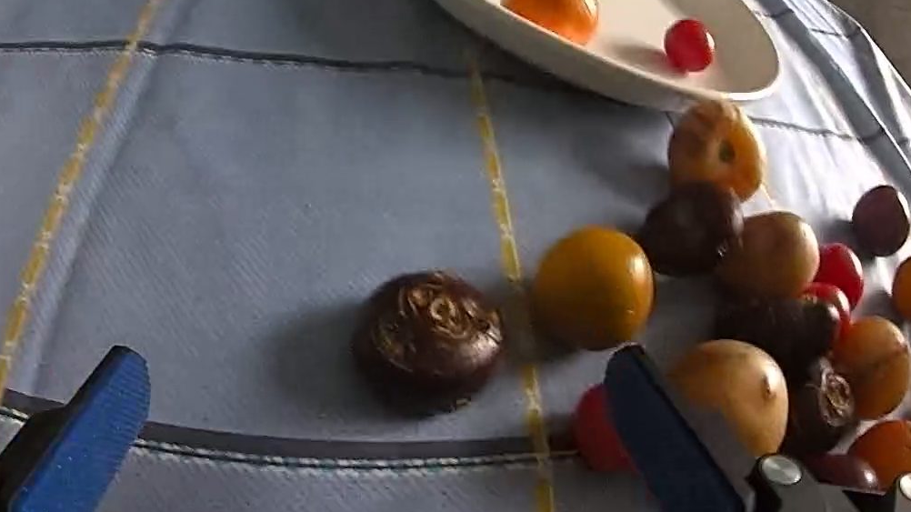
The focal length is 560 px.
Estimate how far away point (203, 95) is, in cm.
21.9
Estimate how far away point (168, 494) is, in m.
0.122
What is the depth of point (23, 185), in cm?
17.6
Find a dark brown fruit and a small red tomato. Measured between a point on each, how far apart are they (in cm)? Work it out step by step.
Dark brown fruit: pixel (426, 338), depth: about 14.2 cm
Small red tomato: pixel (689, 47), depth: about 26.5 cm
Difference across the image: about 19.9 cm
Depth difference = 26.5 - 14.2 = 12.3 cm
Total distance = sqrt(difference across the image^2 + depth difference^2) = sqrt(19.9^2 + 12.3^2) = 23.4 cm
